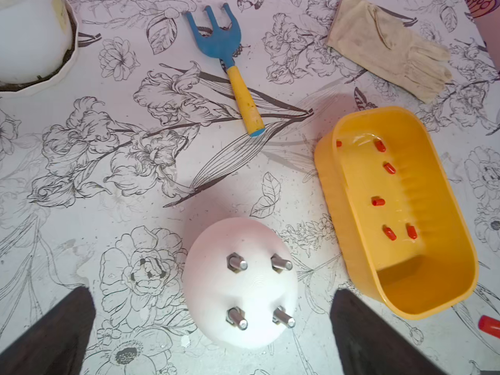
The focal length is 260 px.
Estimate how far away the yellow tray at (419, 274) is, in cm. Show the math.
Real size: about 17.0 cm
Opposite edges: (337, 236), (451, 190)
Size in the image = sqrt((451 - 337)^2 + (236 - 190)^2) = 123 px
Depth = focal length * real size / size in the image = 260 * 17.0 / 123 = 35.9 cm
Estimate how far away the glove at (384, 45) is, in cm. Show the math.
Real size: about 24.3 cm
Opposite edges: (335, 15), (446, 82)
Size in the image = sqrt((446 - 335)^2 + (82 - 15)^2) = 130 px
Depth = focal length * real size / size in the image = 260 * 24.3 / 130 = 48.6 cm
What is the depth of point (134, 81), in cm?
36.9
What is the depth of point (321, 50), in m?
0.456
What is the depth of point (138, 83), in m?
0.370
